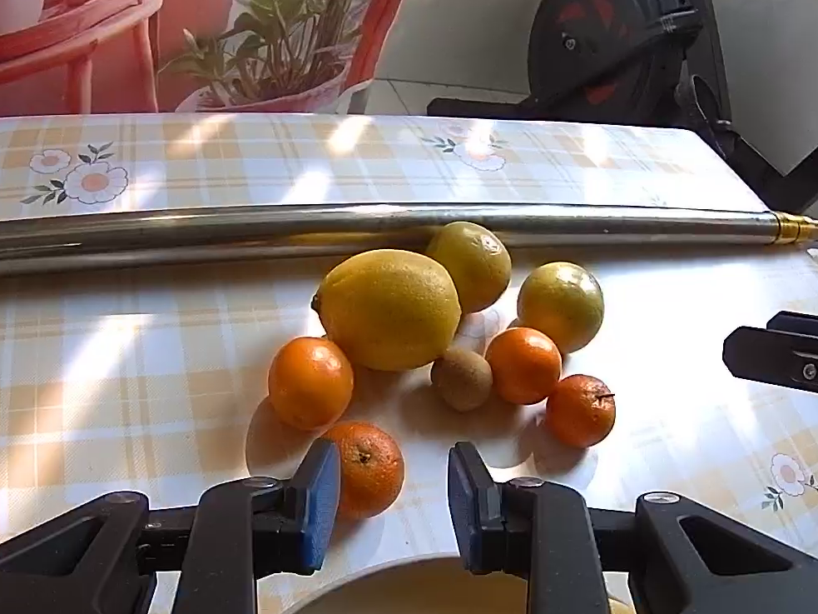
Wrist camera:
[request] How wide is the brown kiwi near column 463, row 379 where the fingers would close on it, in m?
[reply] 0.027 m.
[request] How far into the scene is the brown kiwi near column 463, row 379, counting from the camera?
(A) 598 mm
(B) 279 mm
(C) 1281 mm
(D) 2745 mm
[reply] (B) 279 mm
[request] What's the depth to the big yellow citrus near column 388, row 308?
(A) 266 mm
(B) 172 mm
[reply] (A) 266 mm
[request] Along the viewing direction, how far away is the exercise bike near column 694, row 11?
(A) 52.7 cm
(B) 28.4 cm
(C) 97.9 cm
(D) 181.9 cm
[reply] (C) 97.9 cm
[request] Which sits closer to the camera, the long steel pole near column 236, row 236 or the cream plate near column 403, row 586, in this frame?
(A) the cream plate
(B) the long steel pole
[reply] (A) the cream plate
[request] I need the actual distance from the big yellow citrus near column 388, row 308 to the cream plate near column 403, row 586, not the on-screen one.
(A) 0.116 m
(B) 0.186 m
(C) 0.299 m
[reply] (A) 0.116 m
